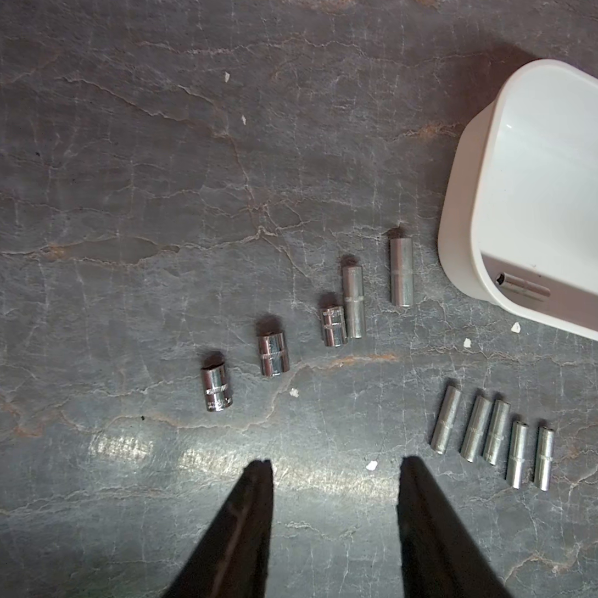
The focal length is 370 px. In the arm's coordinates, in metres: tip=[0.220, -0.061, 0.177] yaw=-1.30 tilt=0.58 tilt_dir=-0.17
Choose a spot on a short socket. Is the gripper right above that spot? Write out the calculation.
Short socket: at (270, 343)
Going straight down, the gripper lands at: (272, 360)
Error right in the picture ≈ -0.001 m
Error up in the picture ≈ 0.010 m
Picture right, in the arm's axes = (cos(yaw), sin(yaw)) = (cos(-1.30), sin(-1.30)) = (0.267, -0.964)
Picture up, in the arm's axes = (-sin(yaw), cos(yaw)) = (0.964, 0.267)
Move = error right · picture right + error up · picture up = -0.001 · (0.267, -0.964) + 0.010 · (0.964, 0.267) = (0.009, 0.004) m
Goal = tip + move = (0.220, -0.061) + (0.009, 0.004) = (0.229, -0.057) m
Distance to move = √(0.009² + 0.004²) = 0.010 m
Lined up (within 0.02 m)? 0.010 < 0.02, so yes
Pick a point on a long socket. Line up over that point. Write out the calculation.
Long socket: at (450, 404)
Going straight down, the gripper lands at: (272, 360)
Error right in the picture ≈ 0.137 m
Error up in the picture ≈ -0.041 m
Picture right, in the arm's axes = (cos(yaw), sin(yaw)) = (cos(-1.30), sin(-1.30)) = (0.267, -0.964)
Picture up, in the arm's axes = (-sin(yaw), cos(yaw)) = (0.964, 0.267)
Move = error right · picture right + error up · picture up = 0.137 · (0.267, -0.964) + (-0.041) · (0.964, 0.267) = (-0.003, -0.143) m
Goal = tip + move = (0.220, -0.061) + (-0.003, -0.143) = (0.217, -0.204) m
Distance to move = √((-0.003)² + (-0.143)²) = 0.143 m
Lined up to begin with (within 0.02 m)? 0.143 ≥ 0.02, so no
